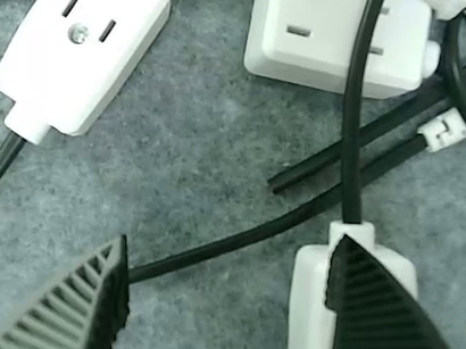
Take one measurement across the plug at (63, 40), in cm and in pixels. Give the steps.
Actual size ≈ 2.6 cm
Edges: (26, 15), (124, 80)
Size in the image = √((124 − 26)² + (80 − 15)²) = 118 px
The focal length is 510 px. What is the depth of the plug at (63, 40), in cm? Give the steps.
Depth = focal length × actual size / size in the image = 510 × 2.6 / 118 = 11.2 cm
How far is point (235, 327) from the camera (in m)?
0.136
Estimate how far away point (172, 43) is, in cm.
12.9
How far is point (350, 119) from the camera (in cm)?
12.2
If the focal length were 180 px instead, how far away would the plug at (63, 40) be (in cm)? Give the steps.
Depth = focal length × actual size / size in the image = 180 × 2.6 / 118 = 4.0 cm
